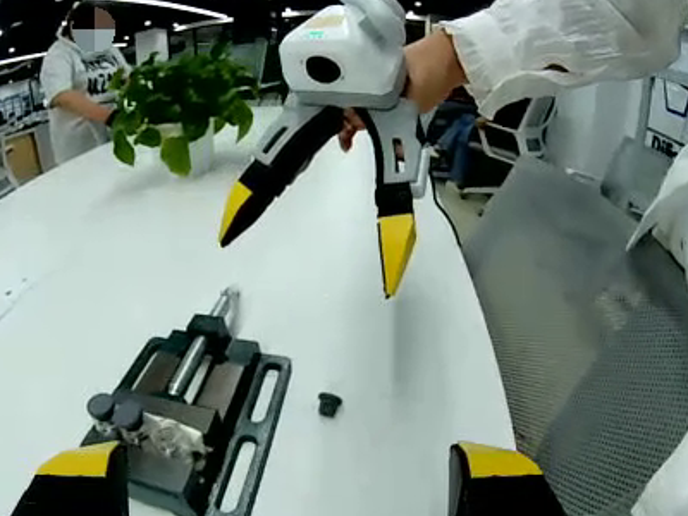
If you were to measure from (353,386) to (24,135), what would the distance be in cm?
496.4

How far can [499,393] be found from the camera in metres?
0.289

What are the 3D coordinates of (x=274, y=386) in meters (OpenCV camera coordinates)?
(-0.054, 0.102, 0.272)

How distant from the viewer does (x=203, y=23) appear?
4.787 meters

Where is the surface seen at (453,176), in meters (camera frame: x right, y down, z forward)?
(0.838, -0.623, 2.632)

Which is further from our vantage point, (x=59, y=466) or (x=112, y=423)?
(x=112, y=423)

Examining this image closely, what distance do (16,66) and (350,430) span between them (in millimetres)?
6522

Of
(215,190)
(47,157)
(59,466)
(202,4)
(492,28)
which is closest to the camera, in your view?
(59,466)

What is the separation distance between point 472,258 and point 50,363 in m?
0.514

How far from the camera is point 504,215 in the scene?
0.416 metres

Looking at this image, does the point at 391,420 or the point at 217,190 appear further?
the point at 217,190

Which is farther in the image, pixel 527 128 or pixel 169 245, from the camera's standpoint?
pixel 527 128

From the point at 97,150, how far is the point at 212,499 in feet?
4.979

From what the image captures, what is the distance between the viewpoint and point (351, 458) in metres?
0.228

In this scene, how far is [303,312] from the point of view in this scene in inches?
14.74

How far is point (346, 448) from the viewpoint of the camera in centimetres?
23.5

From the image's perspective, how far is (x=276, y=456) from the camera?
223 mm

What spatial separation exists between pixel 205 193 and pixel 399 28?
0.566m

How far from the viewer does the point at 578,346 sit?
26.3 centimetres

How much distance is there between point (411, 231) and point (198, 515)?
217 millimetres

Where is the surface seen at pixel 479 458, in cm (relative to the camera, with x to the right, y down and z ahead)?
(4.3, 5.7, 9.2)

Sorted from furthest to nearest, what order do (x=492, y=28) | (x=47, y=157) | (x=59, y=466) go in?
(x=47, y=157) > (x=492, y=28) > (x=59, y=466)

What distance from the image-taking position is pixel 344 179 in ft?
2.535
